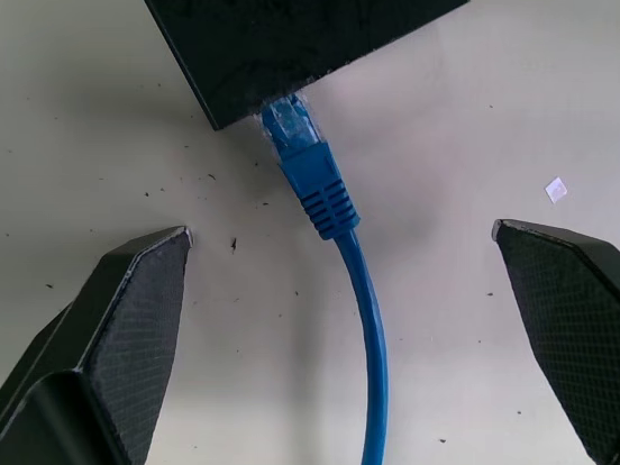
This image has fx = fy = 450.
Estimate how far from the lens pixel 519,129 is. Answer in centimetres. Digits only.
11.6
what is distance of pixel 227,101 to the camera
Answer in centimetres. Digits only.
7.9
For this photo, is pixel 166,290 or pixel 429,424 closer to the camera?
pixel 166,290
